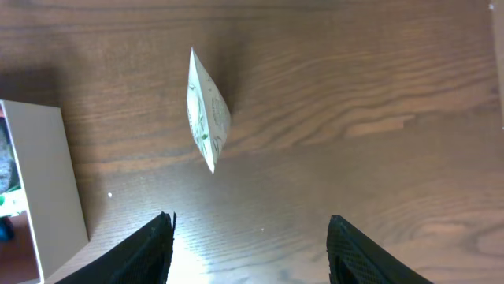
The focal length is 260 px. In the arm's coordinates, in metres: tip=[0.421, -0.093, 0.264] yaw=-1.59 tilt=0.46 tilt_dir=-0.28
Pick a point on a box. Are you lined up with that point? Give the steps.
Box: at (51, 215)
Where the gripper would land: (226, 167)
Gap right in the picture ~ -0.194 m
Gap up in the picture ~ -0.047 m
Picture right, in the arm's axes = (cos(yaw), sin(yaw)) = (cos(-1.59), sin(-1.59)) = (-0.019, -1.000)
Picture up, in the arm's axes = (-sin(yaw), cos(yaw)) = (1.000, -0.019)
Move = gap right * picture right + gap up * picture up = -0.194 * (-0.019, -1.000) + (-0.047) * (1.000, -0.019) = (-0.043, 0.195) m
New position = tip + move = (0.421, -0.093) + (-0.043, 0.195) = (0.378, 0.102) m
Length of the move = sqrt((-0.043)**2 + 0.195**2) = 0.200 m
Lined up (within 0.02 m)? 0.200 >= 0.02, so no
